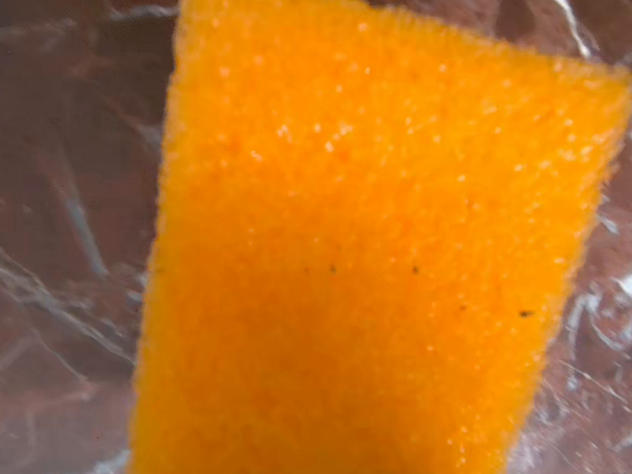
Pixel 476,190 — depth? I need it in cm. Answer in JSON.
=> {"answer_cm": 6.6}
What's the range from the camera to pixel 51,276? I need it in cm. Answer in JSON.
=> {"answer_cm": 12.2}
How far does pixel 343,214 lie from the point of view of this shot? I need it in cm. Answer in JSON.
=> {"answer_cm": 6.3}
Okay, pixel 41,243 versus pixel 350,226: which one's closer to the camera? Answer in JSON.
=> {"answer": "pixel 350,226"}
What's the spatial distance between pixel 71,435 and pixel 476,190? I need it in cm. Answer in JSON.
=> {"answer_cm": 13.7}
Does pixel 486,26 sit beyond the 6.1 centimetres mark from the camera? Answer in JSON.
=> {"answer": true}
